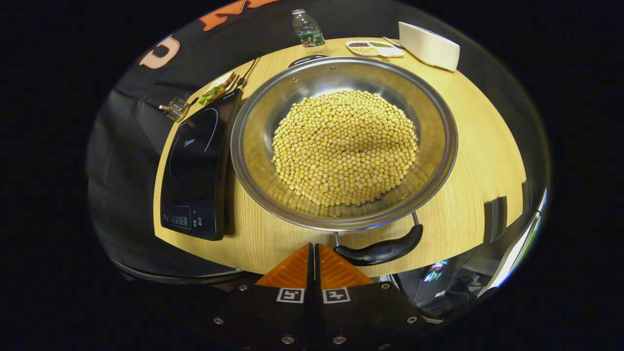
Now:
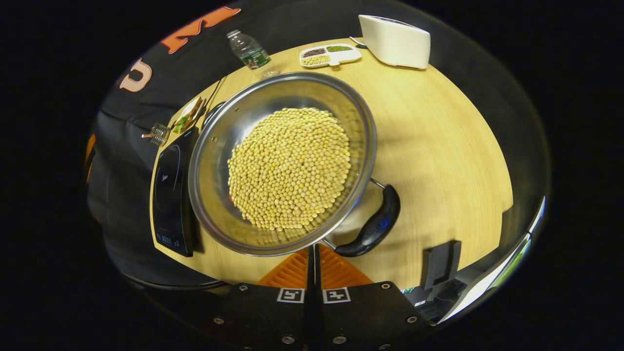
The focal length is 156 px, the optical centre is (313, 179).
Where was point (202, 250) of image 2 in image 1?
[232, 232]
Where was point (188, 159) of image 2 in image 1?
[232, 117]
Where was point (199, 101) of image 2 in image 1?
[232, 75]
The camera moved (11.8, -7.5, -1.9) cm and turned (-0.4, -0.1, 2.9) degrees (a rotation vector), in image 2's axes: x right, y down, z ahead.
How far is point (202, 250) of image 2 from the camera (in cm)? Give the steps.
In image 1: (232, 232)
Lens distortion: too large to triangulate
Depth by eye: about 24.7 cm
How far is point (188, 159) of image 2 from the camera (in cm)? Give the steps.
In image 1: (232, 117)
Lens distortion: too large to triangulate
Depth by eye: about 26.0 cm
